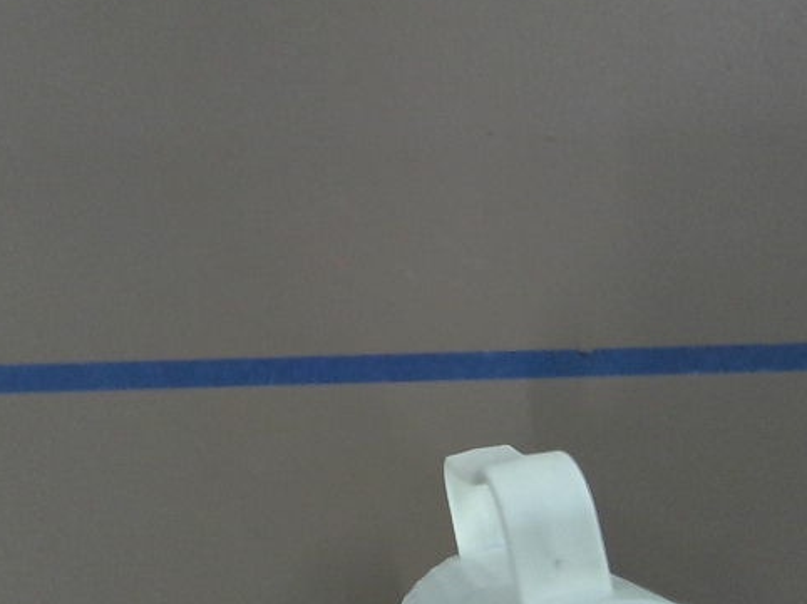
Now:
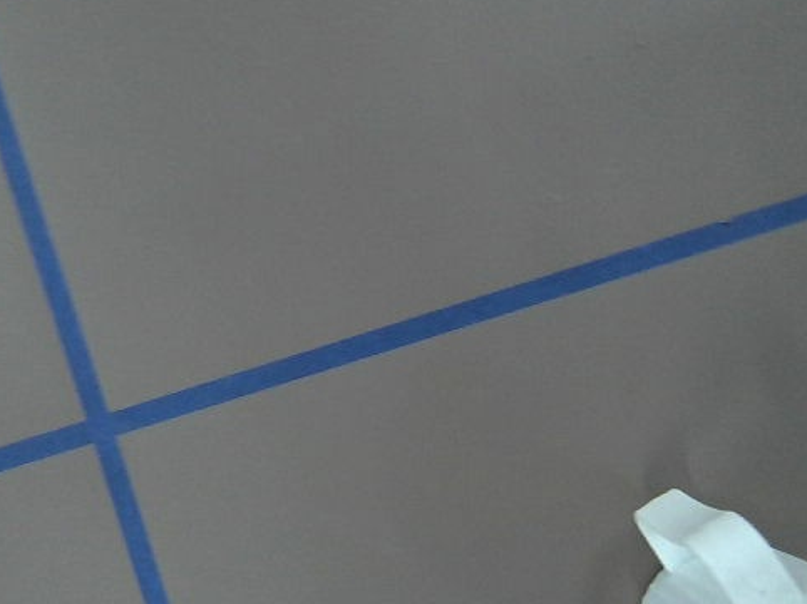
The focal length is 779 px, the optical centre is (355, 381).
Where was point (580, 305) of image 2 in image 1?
[397, 398]
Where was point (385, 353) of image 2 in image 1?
[163, 391]
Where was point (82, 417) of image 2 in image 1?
out of view
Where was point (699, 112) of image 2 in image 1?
[586, 222]
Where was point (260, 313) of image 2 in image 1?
[31, 304]
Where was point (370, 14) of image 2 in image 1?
[257, 4]
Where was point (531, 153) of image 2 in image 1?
[391, 212]
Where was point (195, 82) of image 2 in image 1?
[35, 19]
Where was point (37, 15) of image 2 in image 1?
out of view
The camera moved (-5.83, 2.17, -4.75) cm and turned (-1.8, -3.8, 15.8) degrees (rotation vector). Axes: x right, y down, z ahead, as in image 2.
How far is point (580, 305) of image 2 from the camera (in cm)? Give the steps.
Same point in image 1: (397, 398)
Lens distortion: small
Corrected for the turn = (397, 398) rotated by (1.8, 3.8, -15.8) degrees = (448, 355)
Parallax in x = 448 - 580 = -132 px
Pixels from centre = 448 - 355 = 93 px
Depth = (focal length · move right - pixels from centre · move ahead) / parallax = (779 · (-5.83) - 93 · (-4.75)) / (-132) = (-4541.57 - (-441.75)) / (-132) = -4099.82 / (-132) = 31.1 cm
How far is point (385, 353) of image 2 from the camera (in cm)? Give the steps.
Same point in image 1: (163, 391)
Lens distortion: small
Corrected for the turn = (163, 391) rotated by (1.8, 3.8, -15.8) degrees = (223, 411)
Parallax in x = 223 - 385 = -162 px
Pixels from centre = 223 - 355 = -132 px
Depth = (focal length · move right - pixels from centre · move ahead) / parallax = (779 · (-5.83) - (-132) · (-4.75)) / (-162) = (-4541.57 - 627) / (-162) = -5168.57 / (-162) = 31.9 cm
